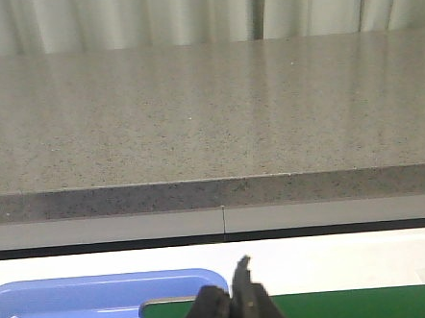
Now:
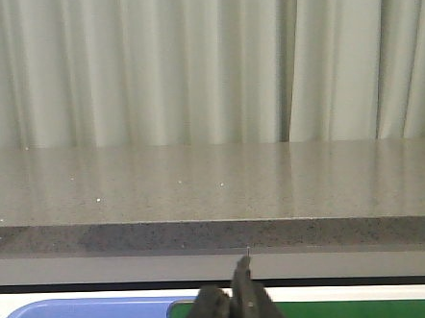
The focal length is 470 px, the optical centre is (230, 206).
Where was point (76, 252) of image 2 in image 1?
[35, 220]
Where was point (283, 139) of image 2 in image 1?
[256, 35]
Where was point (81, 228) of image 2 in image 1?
[36, 197]
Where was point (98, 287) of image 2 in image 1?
[66, 251]
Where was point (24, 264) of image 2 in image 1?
out of view
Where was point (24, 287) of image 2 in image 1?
out of view
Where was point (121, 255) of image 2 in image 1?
[85, 220]
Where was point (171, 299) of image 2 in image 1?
[148, 276]
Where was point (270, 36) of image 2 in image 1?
out of view
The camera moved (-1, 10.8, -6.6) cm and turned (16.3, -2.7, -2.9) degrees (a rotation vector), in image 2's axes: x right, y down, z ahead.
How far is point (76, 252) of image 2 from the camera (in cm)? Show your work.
Match in image 1: (35, 220)
Lens distortion: small
Corrected for the turn = (35, 220) rotated by (-16.3, 2.7, 2.9) degrees = (48, 347)
Parallax in y = 347 − 252 = 95 px
Pixels from centre = 347 − 206 = 141 px
Depth = (focal length × move down − pixels from centre × move ahead) / parallax = (470 × 10.8 − 141 × (-6.6)) / 95 = (5076 − (-930.6)) / 95 = 6006.6 / 95 = 63.2 cm
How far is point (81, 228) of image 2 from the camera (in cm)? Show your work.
Match in image 1: (36, 197)
Lens distortion: small
Corrected for the turn = (36, 197) rotated by (-16.3, 2.7, 2.9) degrees = (53, 323)
Parallax in y = 323 − 228 = 95 px
Pixels from centre = 323 − 206 = 117 px
Depth = (focal length × move down − pixels from centre × move ahead) / parallax = (470 × 10.8 − 117 × (-6.6)) / 95 = (5076 − (-772.2)) / 95 = 5848.2 / 95 = 61.6 cm
